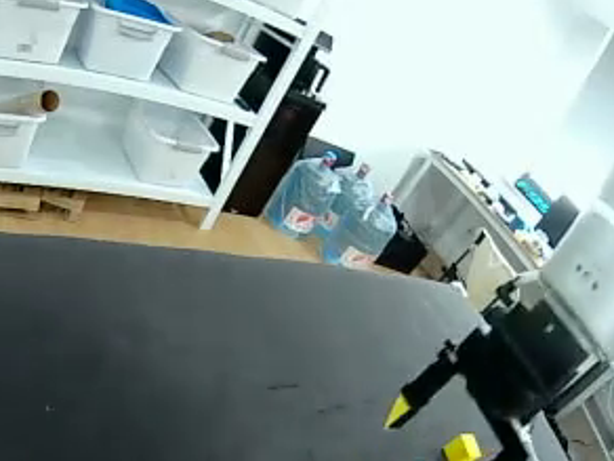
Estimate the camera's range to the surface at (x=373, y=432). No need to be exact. 0.43m.
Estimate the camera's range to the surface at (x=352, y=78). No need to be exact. 2.47m.
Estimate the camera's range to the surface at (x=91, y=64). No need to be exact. 1.24m.
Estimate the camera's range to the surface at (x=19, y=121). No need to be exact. 1.20m.
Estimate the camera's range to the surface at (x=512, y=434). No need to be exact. 0.28m.
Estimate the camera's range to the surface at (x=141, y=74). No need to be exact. 1.35m.
